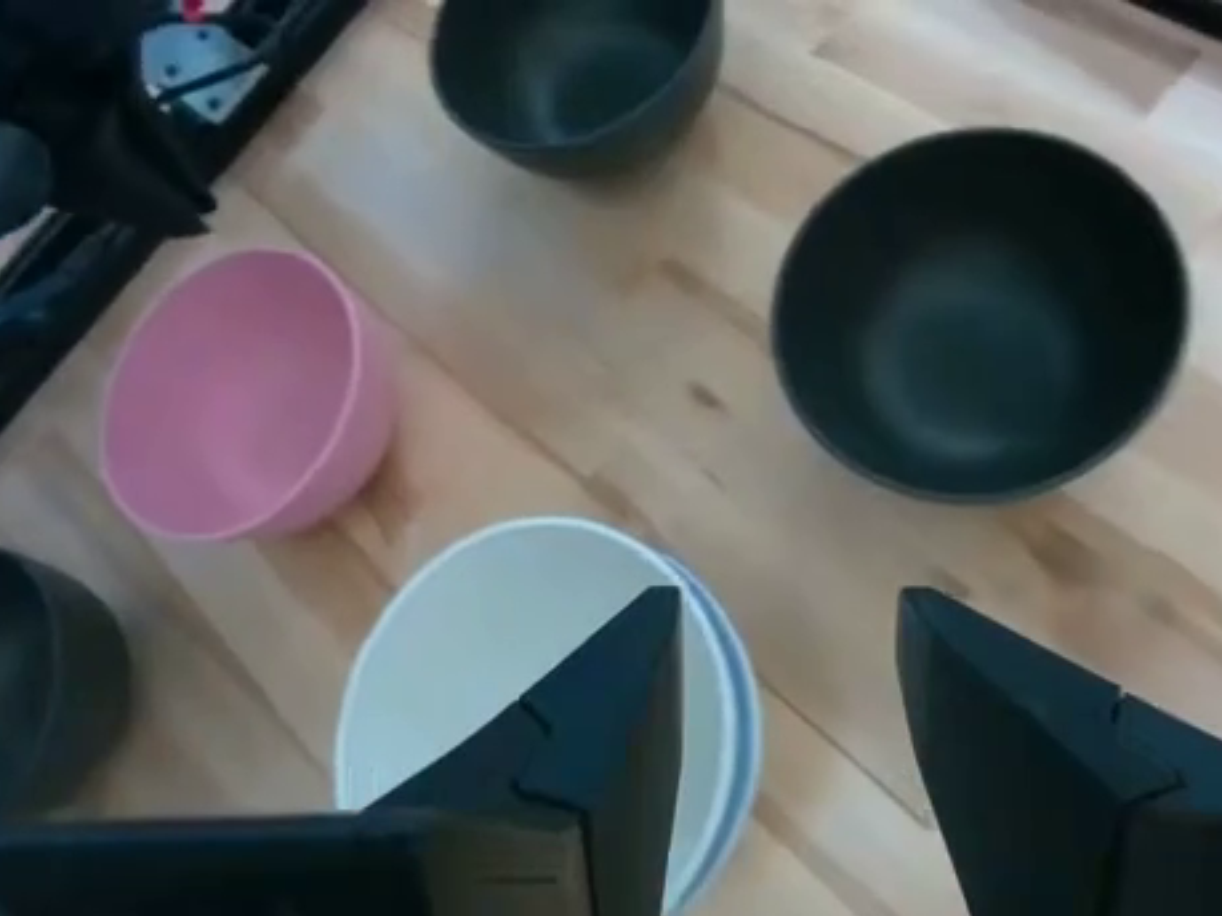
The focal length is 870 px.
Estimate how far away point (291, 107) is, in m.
0.56
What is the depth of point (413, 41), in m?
0.54
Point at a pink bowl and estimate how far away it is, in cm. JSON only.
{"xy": [248, 400], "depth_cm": 48.7}
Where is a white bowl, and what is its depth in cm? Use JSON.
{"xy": [515, 595], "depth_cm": 32.4}
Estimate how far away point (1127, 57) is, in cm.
40.7
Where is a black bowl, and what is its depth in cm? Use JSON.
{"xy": [983, 291], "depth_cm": 37.3}
